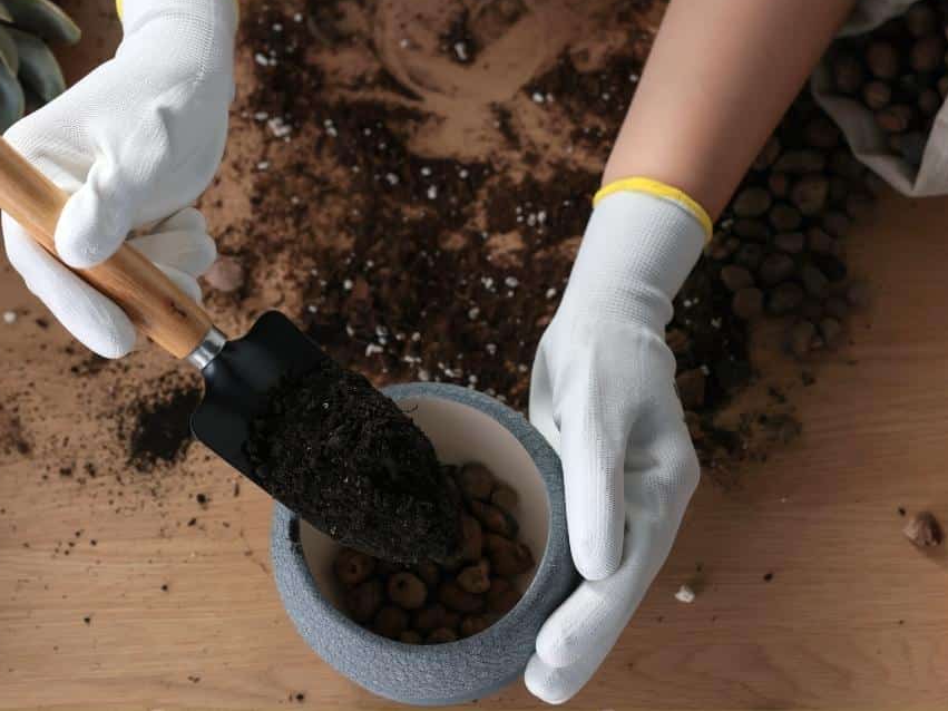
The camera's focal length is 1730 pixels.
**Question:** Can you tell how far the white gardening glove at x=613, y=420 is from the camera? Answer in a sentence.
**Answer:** I'd estimate 69.8 centimeters.

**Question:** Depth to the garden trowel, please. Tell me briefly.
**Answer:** 62.8 centimeters from the camera.

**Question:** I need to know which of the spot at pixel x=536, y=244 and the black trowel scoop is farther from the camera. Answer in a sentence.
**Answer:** The spot at pixel x=536, y=244 is further.

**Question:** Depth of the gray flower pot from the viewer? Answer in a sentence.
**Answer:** The camera is 63.7 centimeters from the gray flower pot.

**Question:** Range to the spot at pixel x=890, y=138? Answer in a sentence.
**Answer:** I'd say 79.5 centimeters.

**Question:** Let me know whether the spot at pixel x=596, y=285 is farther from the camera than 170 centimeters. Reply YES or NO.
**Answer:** NO.

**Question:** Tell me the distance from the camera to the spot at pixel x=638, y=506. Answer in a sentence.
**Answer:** The depth is 69.7 centimeters.

